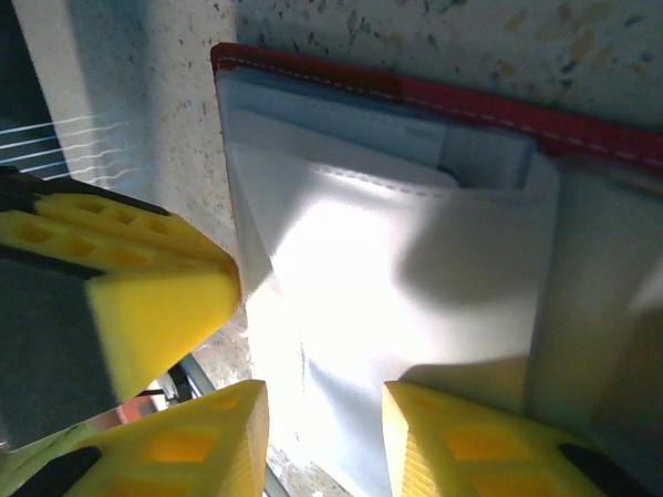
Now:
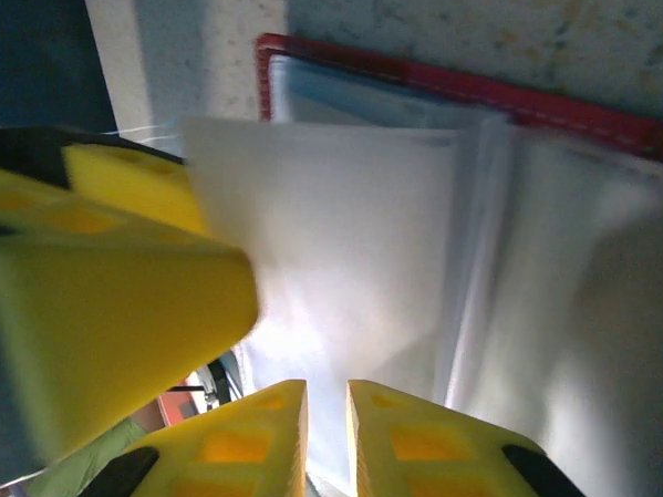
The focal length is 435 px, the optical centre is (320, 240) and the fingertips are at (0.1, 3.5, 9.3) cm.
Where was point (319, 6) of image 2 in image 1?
[284, 12]
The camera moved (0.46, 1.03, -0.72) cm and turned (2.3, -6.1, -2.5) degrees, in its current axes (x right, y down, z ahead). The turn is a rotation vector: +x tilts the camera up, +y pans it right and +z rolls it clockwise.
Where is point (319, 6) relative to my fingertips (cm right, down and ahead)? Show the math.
Match in image 1: (284, 12)
Lens distortion: small
Corrected for the turn = (284, 12) rotated by (-2.3, 6.1, 2.5) degrees = (340, 34)
Disparity in y = 34 − 6 = 28 px
Pixels from centre = 34 − 240 = -206 px
Depth = (focal length × move down − pixels from centre × move ahead) ÷ disparity = (435 × 1.03 − (-206) × (-0.72)) ÷ 28 = (448.05 − 148.32) ÷ 28 = 299.73 ÷ 28 = 10.7 cm
Right of the camera = (x − centre x) × depth ÷ focal length = (319 − 320) × 10.7 ÷ 435 = 0.0 cm
Down from the camera = (y − centre y) × depth ÷ focal length = (6 − 240) × 10.7 ÷ 435 = -5.8 cm
Offset = (right, down, depth) − fingertips = (0.0, -5.8, 10.7) − (0.1, 3.5, 9.3) = (-0.1, -9.3, 1.4) cm
Between the fingers? no
